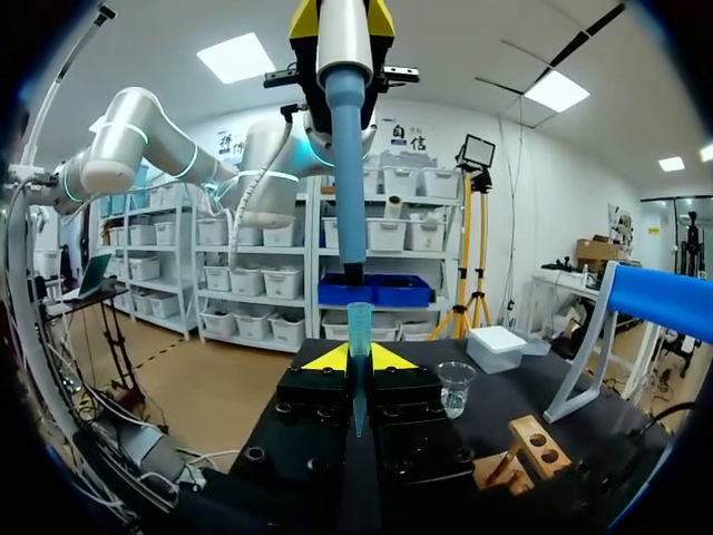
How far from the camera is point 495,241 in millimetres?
2224

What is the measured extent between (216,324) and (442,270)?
2.206 meters

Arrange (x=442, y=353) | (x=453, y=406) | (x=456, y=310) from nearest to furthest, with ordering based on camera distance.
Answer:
(x=453, y=406) → (x=442, y=353) → (x=456, y=310)

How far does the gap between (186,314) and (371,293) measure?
1933 millimetres

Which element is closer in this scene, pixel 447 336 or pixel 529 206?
pixel 447 336

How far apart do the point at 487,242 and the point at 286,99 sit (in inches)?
106.52

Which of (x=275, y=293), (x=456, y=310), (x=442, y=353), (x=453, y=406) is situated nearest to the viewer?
(x=453, y=406)

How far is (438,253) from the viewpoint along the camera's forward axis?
1745mm

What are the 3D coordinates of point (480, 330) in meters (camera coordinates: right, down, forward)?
(0.300, 0.177, 0.516)

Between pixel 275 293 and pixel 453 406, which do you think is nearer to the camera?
pixel 453 406

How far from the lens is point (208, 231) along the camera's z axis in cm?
177.3

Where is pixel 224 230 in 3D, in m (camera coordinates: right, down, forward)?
(-1.208, -0.264, 1.821)

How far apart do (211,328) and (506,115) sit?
3959 millimetres

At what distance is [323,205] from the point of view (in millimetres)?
1934

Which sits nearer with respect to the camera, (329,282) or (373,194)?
(373,194)

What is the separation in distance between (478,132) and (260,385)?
3203mm

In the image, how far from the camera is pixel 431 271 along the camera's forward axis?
2264 mm

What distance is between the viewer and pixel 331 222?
5.766ft

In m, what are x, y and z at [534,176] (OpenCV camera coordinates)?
(2.109, -1.014, 2.158)

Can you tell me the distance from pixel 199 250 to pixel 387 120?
225.0 centimetres

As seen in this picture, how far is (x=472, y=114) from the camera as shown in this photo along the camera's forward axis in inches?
83.43

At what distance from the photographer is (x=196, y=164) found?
42.2 centimetres

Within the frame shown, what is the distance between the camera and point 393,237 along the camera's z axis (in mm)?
1669
